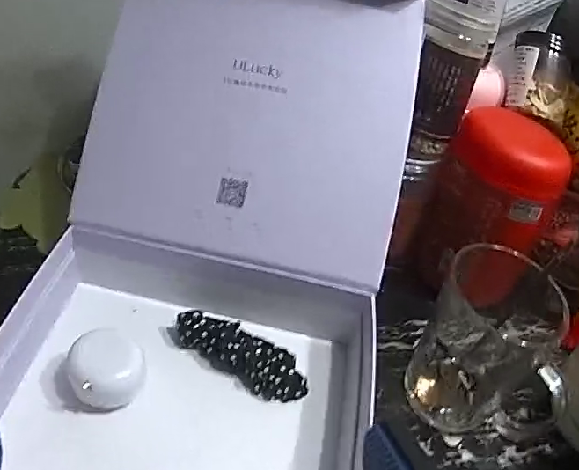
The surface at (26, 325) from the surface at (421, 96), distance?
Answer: 33.2 cm
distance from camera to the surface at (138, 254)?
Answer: 37.6 cm
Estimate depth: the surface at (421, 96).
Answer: 40.5 cm
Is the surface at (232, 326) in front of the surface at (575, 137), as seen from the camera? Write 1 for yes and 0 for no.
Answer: 1
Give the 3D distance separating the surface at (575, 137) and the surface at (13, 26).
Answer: 52.9 cm
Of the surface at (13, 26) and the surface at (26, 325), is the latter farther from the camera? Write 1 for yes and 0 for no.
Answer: 0
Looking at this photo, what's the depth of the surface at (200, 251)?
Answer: 36.9 cm
